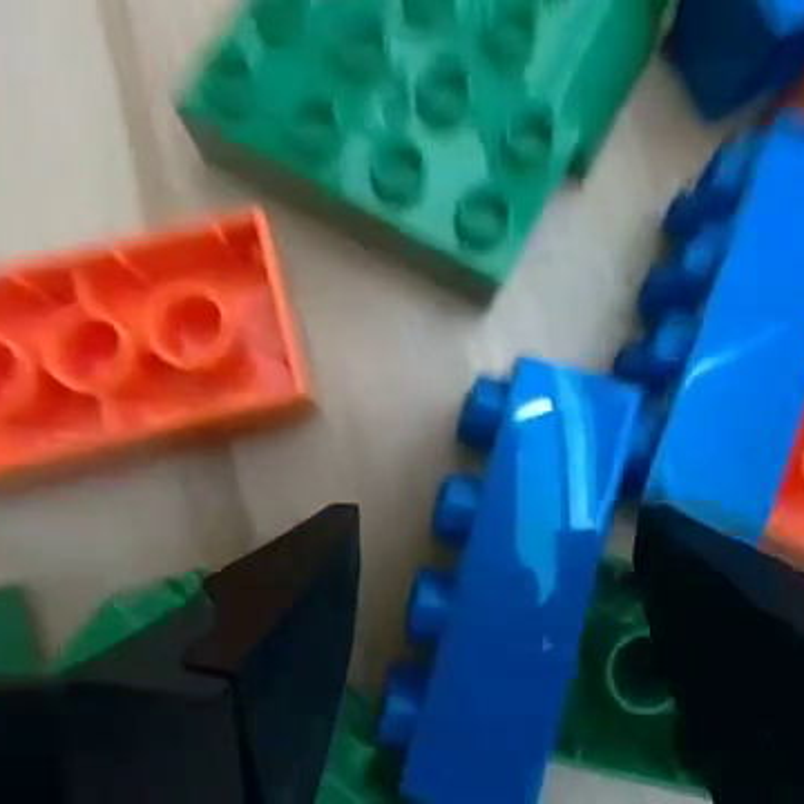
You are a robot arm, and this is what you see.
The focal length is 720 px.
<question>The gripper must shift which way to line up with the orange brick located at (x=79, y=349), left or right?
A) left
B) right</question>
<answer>A</answer>
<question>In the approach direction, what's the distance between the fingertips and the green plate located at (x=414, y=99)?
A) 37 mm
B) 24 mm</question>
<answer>A</answer>
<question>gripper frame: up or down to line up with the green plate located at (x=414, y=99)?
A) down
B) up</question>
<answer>B</answer>
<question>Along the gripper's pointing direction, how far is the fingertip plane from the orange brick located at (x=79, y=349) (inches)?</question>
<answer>0.5 in</answer>
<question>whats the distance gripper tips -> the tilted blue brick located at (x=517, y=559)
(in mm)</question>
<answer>7 mm</answer>
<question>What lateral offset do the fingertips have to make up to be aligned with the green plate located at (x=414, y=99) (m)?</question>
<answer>0.015 m left</answer>
